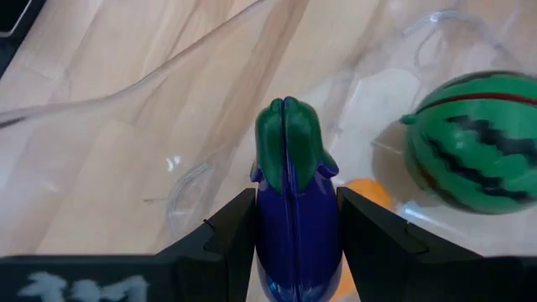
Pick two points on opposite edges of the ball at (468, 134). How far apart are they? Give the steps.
Physical size ~ 5.5 cm
Edge pixels: (468, 74), (468, 210)
Size in the image = 210 - 74 = 136 px
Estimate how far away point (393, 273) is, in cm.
6.4
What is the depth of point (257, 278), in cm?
15.5
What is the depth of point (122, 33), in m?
0.189
